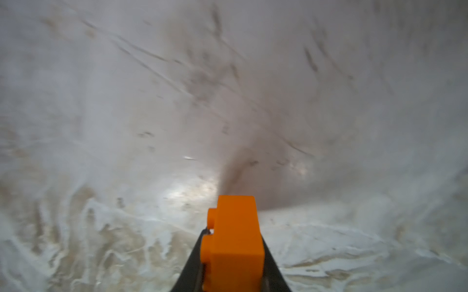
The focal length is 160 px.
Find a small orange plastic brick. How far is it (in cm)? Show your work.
Location: (231, 250)
Edges: (201, 243), (262, 243)
Apparent size = 262 - 201 = 61 px
True size ≈ 2.5 cm
Distance from the camera = focal length × true size / apparent size = 160 × 2.5 / 61 = 6.6 cm
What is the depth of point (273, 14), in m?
0.074
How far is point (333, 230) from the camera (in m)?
0.105
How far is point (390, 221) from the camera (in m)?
0.099
